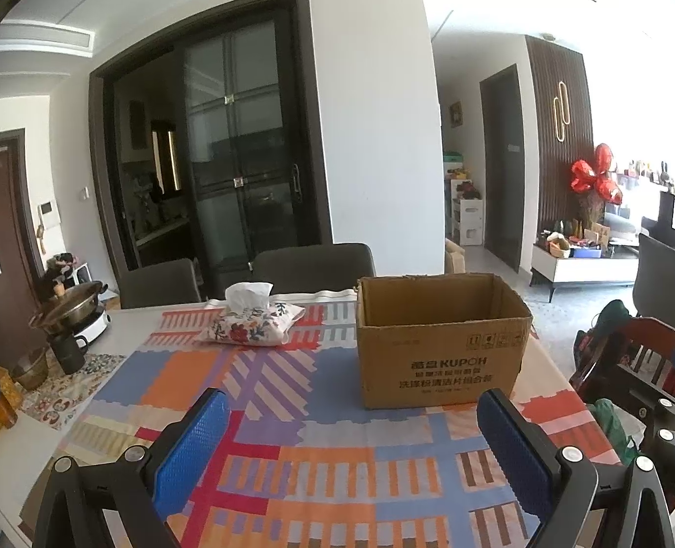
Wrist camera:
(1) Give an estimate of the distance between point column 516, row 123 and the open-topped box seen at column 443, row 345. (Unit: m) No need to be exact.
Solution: 2.97 m
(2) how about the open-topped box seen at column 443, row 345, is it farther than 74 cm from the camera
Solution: no
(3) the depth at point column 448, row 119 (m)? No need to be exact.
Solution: 4.06 m
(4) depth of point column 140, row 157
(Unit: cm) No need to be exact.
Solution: 225 cm
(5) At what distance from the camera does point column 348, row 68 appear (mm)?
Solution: 1244 mm
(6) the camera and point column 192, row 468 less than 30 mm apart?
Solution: no
